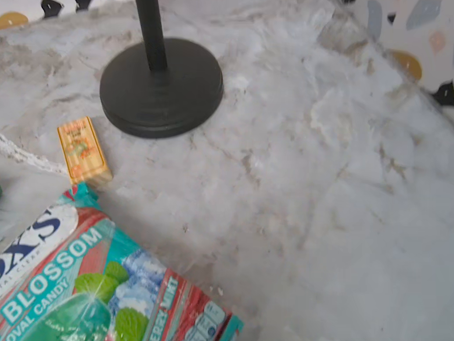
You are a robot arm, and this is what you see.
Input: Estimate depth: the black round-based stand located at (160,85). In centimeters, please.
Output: 25.3 cm
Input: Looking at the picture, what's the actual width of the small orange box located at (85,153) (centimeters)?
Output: 2.9 cm
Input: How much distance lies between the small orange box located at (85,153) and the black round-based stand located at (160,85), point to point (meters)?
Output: 0.084 m
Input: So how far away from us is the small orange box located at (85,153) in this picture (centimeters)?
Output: 23.0 cm
